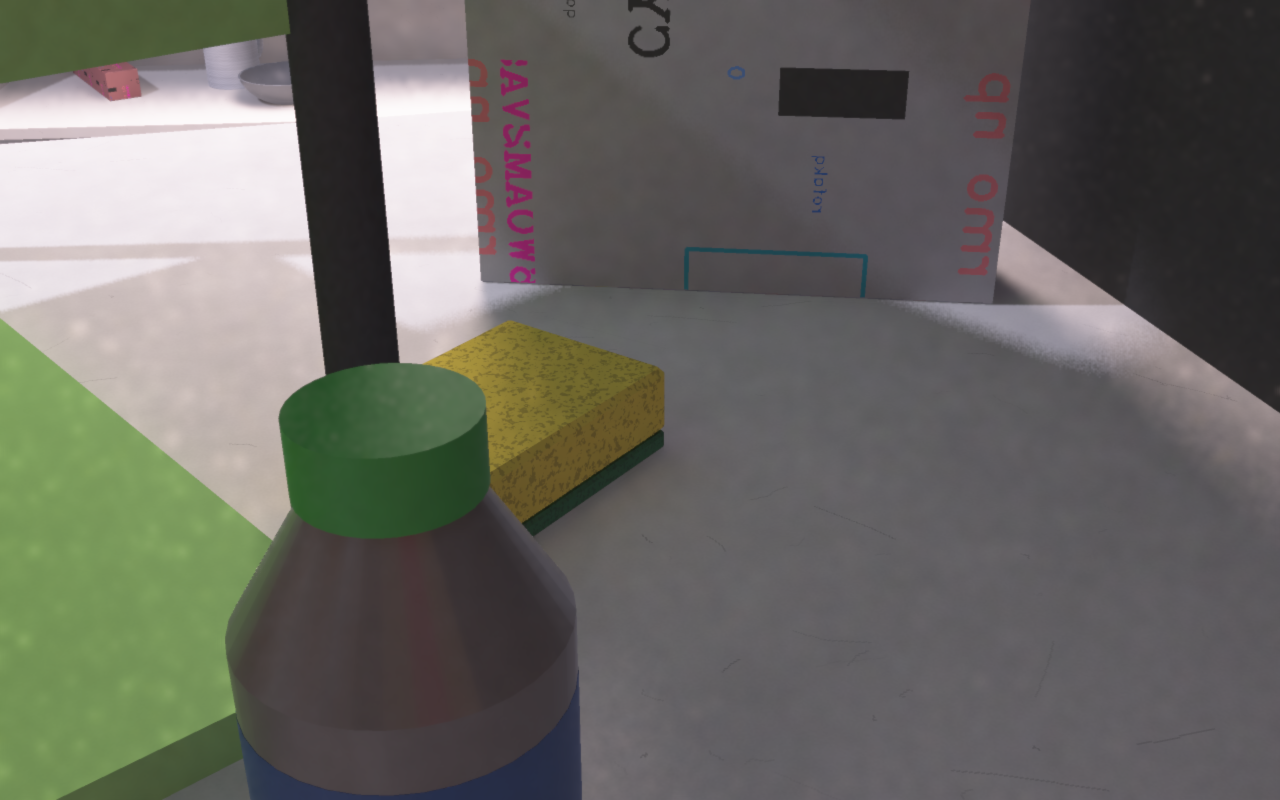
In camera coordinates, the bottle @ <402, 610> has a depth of 8 inches.
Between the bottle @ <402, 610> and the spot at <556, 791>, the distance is 2 inches.
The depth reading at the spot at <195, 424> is 18 inches.
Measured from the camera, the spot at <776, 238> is 21 inches away.
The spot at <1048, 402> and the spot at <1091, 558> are 4 inches apart.
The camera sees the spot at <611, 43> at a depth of 20 inches.
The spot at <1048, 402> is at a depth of 18 inches.
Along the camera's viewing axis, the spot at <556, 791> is 9 inches out.
